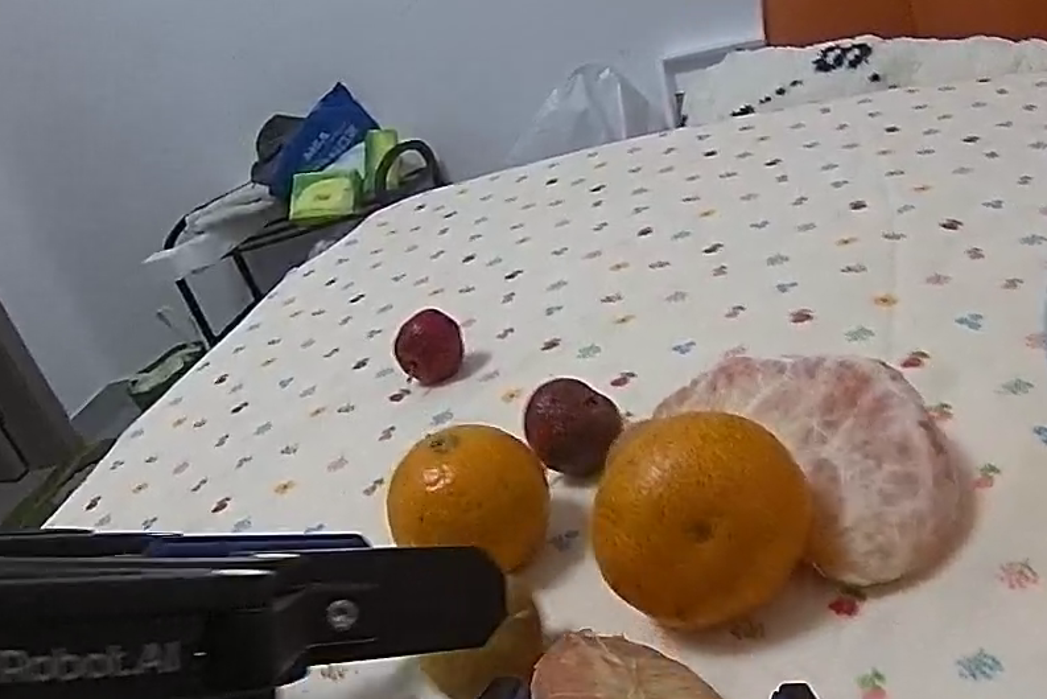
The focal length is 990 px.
[request] 0.1 m: is the large orange at (x=704, y=505) wider than that? Write 1 for yes and 0 for no.
[reply] 0
[request] Depth estimate for the dark red fruit at (x=432, y=350), please. Use meters.
[reply] about 0.328 m
[request] Measure how far the large orange at (x=704, y=505) and the dark red fruit at (x=432, y=350) are from each other. Use meters.
[reply] about 0.175 m
